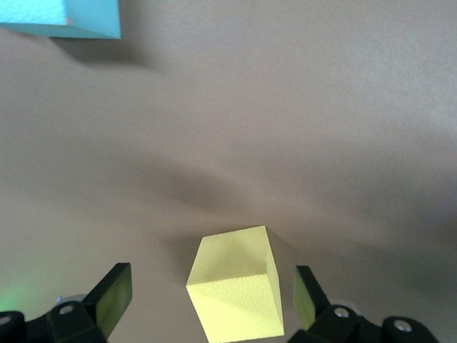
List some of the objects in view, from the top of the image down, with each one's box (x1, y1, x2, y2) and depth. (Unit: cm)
blue foam block: [0, 0, 121, 39]; 14.8 cm
yellow foam block: [186, 227, 284, 343]; 19.4 cm

